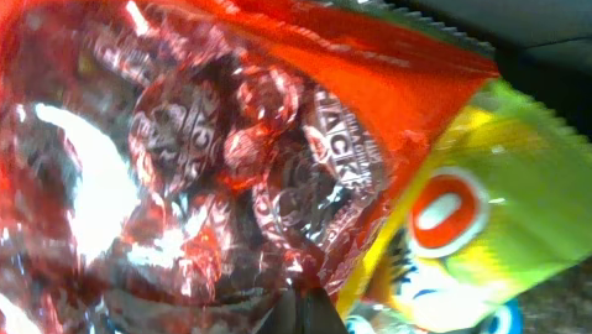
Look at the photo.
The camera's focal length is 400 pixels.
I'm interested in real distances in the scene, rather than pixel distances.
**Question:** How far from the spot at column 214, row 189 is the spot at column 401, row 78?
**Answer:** 5.2 centimetres

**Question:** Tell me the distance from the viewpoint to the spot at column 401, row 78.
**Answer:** 9.8 centimetres

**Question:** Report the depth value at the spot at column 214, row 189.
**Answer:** 9.4 centimetres

